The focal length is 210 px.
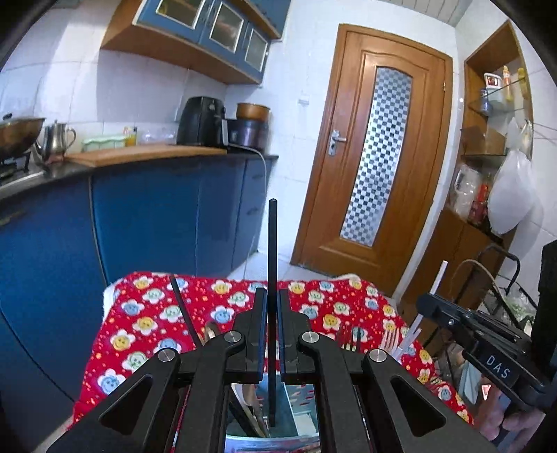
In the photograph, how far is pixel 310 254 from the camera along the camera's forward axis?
1.623m

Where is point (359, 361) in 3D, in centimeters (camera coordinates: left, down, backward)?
(-3.2, 4.6, -6.7)

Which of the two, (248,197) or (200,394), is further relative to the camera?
(248,197)

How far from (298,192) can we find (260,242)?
52.0 centimetres

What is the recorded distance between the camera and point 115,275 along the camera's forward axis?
53.7 centimetres

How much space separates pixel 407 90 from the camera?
967mm

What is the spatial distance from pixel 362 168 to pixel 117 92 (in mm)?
1503

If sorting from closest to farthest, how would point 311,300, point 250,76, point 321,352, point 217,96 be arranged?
point 321,352 → point 311,300 → point 250,76 → point 217,96

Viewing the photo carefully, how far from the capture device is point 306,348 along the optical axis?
72mm

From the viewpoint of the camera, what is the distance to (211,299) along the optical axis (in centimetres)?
37.1

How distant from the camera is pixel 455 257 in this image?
82.4cm

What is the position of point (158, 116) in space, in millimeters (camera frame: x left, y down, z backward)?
(657, -692, -951)

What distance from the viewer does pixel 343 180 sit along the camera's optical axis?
1.354 meters

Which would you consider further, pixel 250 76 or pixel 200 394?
pixel 250 76

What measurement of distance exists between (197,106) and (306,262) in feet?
4.299

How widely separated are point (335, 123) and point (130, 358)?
4.937 ft

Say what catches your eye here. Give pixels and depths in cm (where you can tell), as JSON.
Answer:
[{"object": "upright black chopstick", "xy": [272, 244], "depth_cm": 12.8}, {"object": "utensil holder", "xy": [296, 415]}, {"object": "red flowered tablecloth", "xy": [146, 335], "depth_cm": 26.1}]

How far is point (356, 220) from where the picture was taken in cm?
142.0
